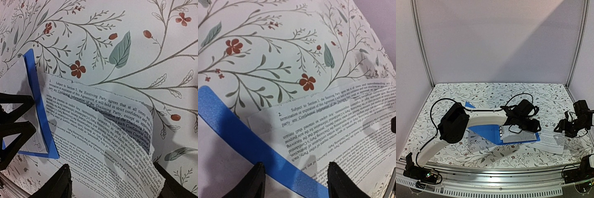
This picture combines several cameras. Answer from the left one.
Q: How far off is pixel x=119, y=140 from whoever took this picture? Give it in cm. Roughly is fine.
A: 12 cm.
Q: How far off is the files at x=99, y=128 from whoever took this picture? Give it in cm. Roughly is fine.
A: 14 cm.
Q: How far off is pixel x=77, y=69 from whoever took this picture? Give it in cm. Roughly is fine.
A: 14 cm.
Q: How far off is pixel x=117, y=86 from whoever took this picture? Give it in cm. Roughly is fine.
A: 12 cm.
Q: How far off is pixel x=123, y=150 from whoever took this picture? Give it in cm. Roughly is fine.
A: 12 cm.
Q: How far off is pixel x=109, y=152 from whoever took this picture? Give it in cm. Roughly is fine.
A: 13 cm.
